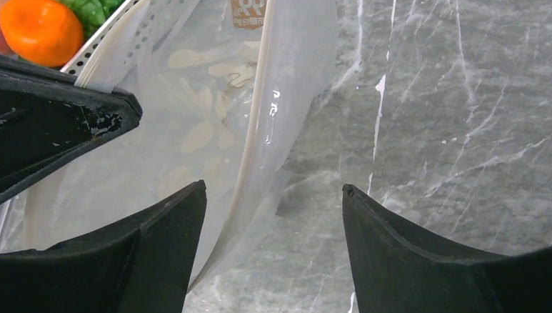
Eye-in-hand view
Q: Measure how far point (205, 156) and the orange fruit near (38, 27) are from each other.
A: 233 millimetres
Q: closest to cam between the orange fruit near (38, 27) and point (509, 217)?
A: Point (509, 217)
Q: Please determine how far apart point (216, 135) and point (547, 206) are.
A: 360 millimetres
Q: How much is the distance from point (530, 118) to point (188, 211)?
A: 345 millimetres
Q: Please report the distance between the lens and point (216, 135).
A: 398 millimetres
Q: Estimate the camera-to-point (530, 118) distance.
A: 301 millimetres
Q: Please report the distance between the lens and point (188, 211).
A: 125 millimetres
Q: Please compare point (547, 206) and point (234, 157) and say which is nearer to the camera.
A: Point (547, 206)
